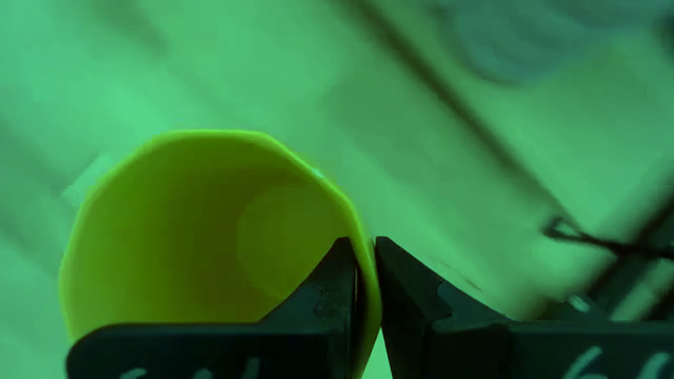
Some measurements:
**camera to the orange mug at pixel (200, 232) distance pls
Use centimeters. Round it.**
14

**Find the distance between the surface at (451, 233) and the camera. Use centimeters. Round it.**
28

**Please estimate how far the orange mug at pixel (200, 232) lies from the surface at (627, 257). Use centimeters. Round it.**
32

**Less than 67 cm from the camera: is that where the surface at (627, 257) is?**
yes

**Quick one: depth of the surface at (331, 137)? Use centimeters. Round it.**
27

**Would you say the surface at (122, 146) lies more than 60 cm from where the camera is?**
no

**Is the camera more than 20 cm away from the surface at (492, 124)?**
yes

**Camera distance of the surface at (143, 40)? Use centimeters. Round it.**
26

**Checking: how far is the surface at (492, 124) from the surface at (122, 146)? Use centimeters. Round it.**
28

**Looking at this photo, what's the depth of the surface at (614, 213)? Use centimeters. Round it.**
25

